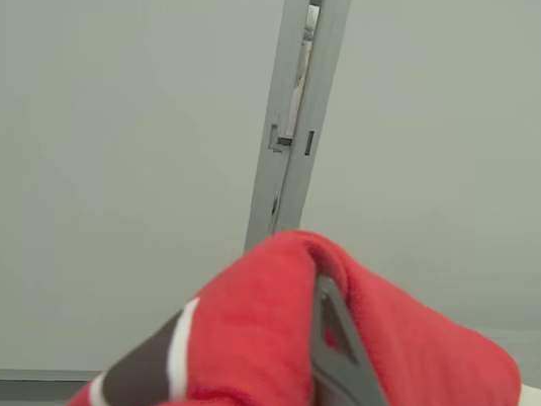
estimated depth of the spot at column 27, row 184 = 0.646 m
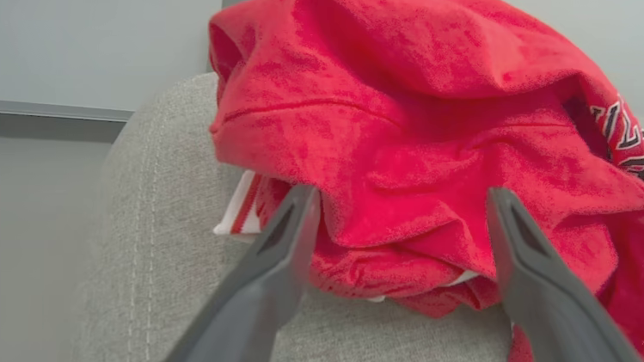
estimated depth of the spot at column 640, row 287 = 0.136 m
